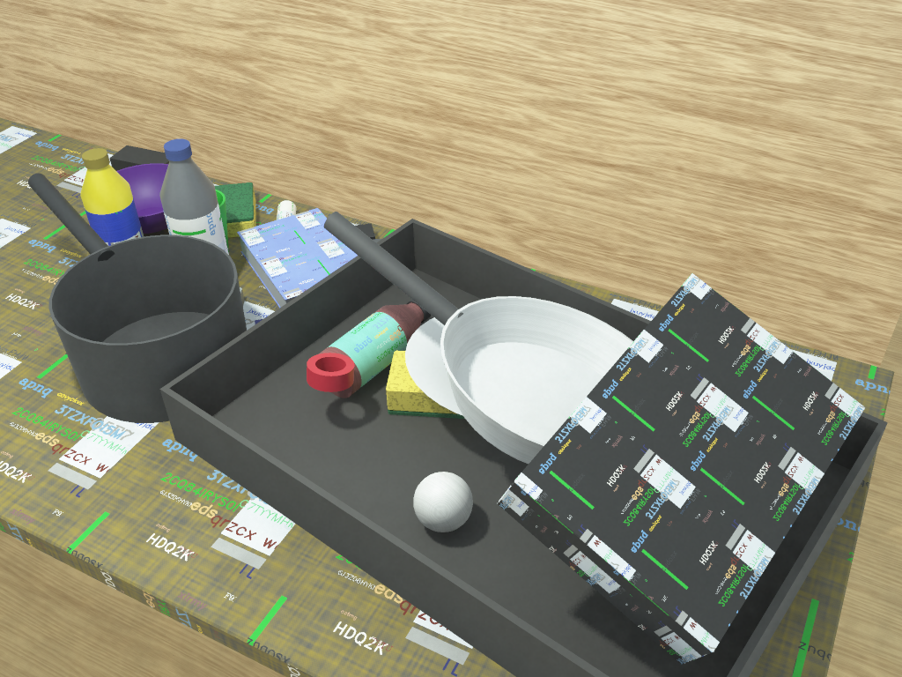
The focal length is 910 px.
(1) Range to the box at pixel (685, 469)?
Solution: Estimated at 0.740 metres.
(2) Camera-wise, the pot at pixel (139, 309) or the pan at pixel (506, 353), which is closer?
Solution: I'd say the pan.
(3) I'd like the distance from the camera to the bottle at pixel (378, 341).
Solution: That's 1.017 metres.
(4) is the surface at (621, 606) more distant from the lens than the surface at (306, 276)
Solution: nope
